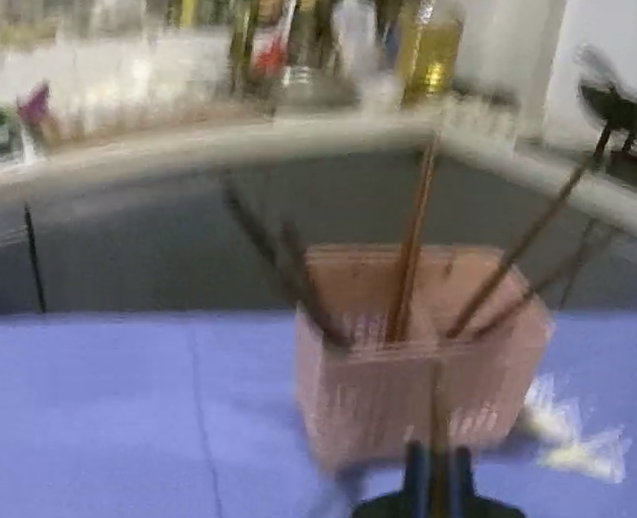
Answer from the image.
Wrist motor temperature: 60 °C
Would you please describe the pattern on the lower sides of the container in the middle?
Narrow vertical slots
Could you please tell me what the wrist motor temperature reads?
The wrist motor temperature reads 60 °C.
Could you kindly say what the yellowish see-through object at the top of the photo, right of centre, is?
A bottle of yellow liquid
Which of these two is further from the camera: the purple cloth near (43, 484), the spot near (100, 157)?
the spot near (100, 157)
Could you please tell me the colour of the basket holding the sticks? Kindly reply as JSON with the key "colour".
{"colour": "pink"}
